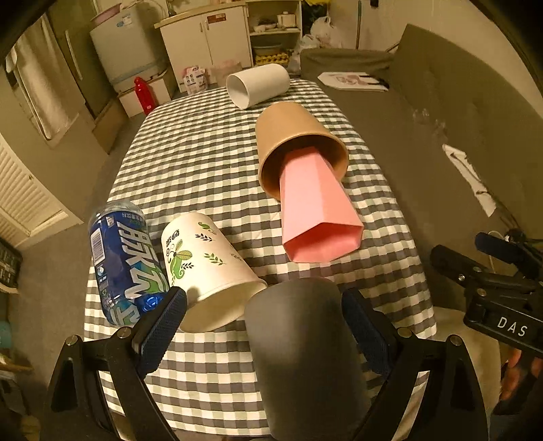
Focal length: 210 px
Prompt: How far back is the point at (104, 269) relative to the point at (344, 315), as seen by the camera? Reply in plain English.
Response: It's 28 mm deeper.

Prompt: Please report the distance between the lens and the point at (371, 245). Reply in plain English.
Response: It's roughly 186 mm from the lens.

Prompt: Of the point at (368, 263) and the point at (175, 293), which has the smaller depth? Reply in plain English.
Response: Should be the point at (175, 293).

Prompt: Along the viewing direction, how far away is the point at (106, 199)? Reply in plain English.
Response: Looks like 975 mm.

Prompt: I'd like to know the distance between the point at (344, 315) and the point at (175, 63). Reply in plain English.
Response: I get 2062 mm.

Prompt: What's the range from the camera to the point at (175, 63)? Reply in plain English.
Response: That's 1251 mm.

